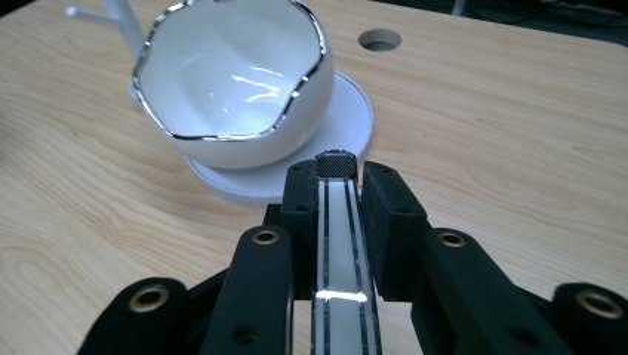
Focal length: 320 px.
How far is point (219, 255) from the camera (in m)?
0.226
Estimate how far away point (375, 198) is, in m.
0.087
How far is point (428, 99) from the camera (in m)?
0.305
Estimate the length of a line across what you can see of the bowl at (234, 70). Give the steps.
Real size: about 13.1 cm
Edges: (134, 84), (332, 84)
Apparent size = 332 - 134 = 198 px
